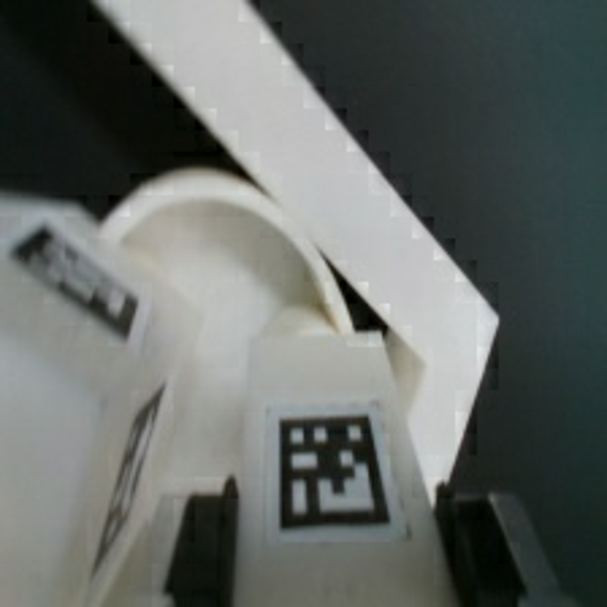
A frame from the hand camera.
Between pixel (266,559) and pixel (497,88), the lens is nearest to pixel (266,559).
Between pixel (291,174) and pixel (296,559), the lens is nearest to pixel (296,559).
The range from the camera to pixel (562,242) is 18.2 centimeters.
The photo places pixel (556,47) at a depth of 17.2 centimeters.
